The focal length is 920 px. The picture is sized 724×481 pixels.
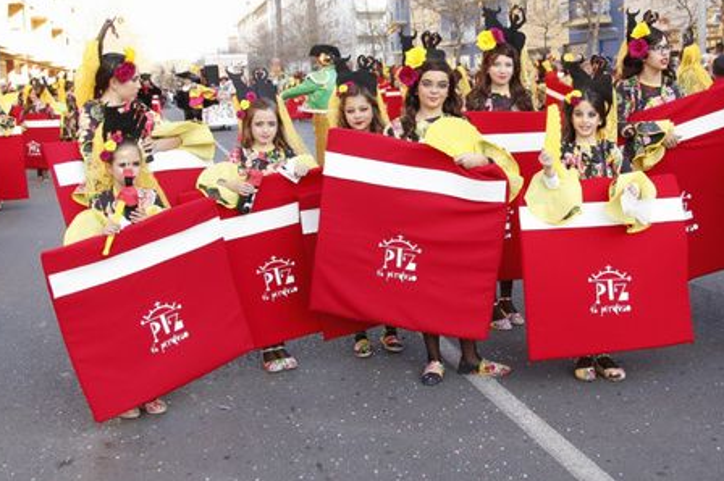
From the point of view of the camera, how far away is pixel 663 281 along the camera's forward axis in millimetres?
4697

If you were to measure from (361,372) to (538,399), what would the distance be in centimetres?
116

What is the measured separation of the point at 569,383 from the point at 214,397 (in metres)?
1.92

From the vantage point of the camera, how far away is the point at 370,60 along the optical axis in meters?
6.81

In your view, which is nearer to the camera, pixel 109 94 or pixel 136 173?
pixel 136 173

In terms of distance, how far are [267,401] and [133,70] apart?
228cm

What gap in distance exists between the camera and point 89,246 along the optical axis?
14.8 ft

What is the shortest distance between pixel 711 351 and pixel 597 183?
1396 mm

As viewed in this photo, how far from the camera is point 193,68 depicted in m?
7.77

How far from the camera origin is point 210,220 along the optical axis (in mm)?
4913

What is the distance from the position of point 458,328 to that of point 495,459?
102 cm

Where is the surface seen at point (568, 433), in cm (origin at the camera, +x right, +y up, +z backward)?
(95, -89, -423)

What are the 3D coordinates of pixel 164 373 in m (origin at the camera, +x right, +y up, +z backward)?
(-0.98, -0.66, -4.77)

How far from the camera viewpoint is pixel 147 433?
4706mm

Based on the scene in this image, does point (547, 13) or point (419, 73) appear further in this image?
point (547, 13)

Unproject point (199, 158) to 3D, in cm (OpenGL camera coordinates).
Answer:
(-118, 60, -689)

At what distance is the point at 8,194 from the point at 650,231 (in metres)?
11.2

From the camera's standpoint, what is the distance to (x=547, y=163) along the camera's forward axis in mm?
4613

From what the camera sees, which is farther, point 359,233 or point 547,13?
point 547,13

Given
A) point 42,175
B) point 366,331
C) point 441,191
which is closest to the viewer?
point 441,191

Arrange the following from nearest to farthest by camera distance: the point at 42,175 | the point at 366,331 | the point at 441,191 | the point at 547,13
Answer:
the point at 441,191, the point at 366,331, the point at 42,175, the point at 547,13

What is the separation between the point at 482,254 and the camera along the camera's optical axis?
489cm

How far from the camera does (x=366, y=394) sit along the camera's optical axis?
501 centimetres
